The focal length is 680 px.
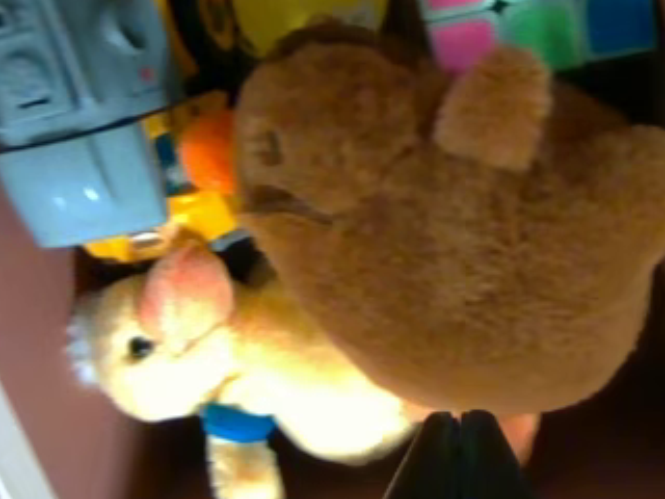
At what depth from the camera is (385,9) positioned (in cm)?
20.7

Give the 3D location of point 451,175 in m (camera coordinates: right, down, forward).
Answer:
(0.027, -0.016, 0.149)

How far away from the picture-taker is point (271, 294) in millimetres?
213

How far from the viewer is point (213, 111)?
200 millimetres

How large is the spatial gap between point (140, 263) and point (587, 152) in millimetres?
143

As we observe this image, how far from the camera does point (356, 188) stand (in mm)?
158

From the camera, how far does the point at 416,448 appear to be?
0.08m

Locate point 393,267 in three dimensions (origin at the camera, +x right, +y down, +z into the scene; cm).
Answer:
(1.5, 0.4, 15.7)

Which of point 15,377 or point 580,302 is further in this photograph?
point 15,377

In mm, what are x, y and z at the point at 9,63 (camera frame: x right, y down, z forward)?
(-75, -45, 175)

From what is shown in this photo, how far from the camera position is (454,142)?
0.15 m

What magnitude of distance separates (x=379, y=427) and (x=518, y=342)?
75 mm

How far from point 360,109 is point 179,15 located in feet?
0.24

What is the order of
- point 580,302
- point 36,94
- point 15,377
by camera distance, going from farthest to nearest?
1. point 15,377
2. point 36,94
3. point 580,302

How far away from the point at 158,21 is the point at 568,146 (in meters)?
0.11

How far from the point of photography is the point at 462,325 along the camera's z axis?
15.3 cm

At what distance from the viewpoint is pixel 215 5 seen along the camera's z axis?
0.691 feet

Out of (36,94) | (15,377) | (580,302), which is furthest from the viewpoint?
(15,377)

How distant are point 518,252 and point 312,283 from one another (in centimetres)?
5.1

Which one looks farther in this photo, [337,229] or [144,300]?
[144,300]

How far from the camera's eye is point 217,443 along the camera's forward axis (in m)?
0.22

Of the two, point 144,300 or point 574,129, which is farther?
point 144,300

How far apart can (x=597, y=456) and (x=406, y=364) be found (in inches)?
2.97
